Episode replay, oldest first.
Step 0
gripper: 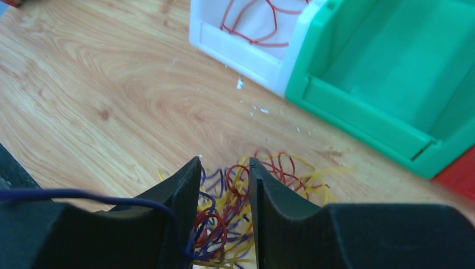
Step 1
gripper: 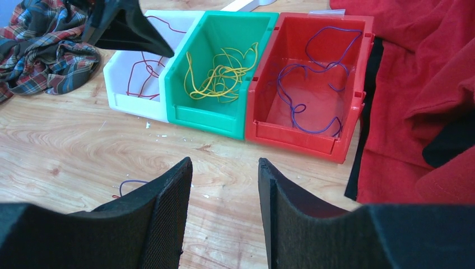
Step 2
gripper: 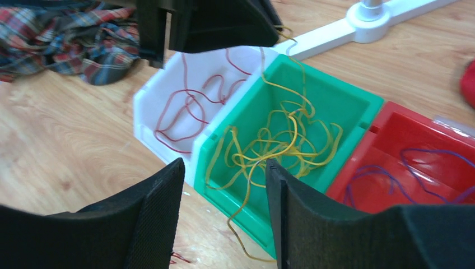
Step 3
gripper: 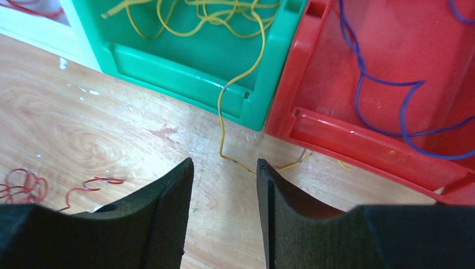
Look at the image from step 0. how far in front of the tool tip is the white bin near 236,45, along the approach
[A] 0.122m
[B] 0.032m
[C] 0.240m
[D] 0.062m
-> [A] 0.122m
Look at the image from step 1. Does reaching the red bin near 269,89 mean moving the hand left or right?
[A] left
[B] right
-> [B] right
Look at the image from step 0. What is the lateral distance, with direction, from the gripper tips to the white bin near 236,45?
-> right: 0.006m
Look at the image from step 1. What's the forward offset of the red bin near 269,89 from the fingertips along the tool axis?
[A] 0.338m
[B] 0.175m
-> [B] 0.175m
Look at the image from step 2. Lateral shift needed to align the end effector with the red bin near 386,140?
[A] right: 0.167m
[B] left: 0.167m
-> [A] right: 0.167m
